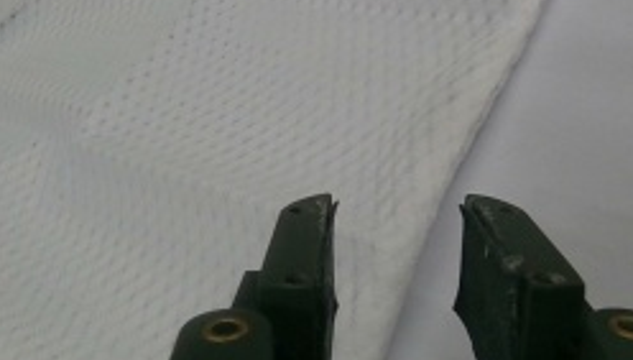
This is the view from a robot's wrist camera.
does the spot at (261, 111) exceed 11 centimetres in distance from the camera Yes.
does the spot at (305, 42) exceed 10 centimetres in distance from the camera Yes.
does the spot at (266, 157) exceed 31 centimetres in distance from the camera No.
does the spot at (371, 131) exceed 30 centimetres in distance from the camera No.
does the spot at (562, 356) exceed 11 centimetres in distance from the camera No.
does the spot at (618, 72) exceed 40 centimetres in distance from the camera No.
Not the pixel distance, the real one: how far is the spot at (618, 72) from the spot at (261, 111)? Looks like 12.0 centimetres.
